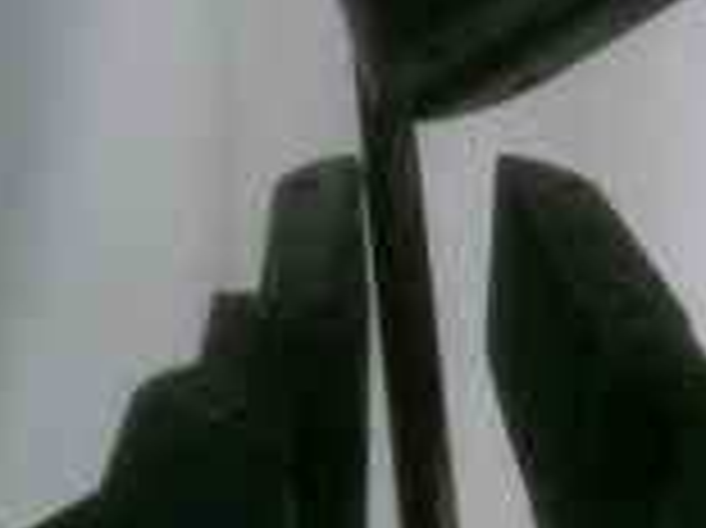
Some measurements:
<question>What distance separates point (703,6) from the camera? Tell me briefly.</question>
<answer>Approximately 28.5 centimetres.</answer>
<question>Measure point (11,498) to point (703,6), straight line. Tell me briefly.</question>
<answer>Close to 23.2 centimetres.</answer>
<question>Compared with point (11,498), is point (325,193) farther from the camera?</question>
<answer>nope</answer>
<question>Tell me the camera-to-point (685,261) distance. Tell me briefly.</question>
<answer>Point (685,261) sits about 27.1 centimetres away.</answer>
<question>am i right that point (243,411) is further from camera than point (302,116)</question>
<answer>nope</answer>
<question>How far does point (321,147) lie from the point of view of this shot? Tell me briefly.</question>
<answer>Around 18.8 centimetres.</answer>
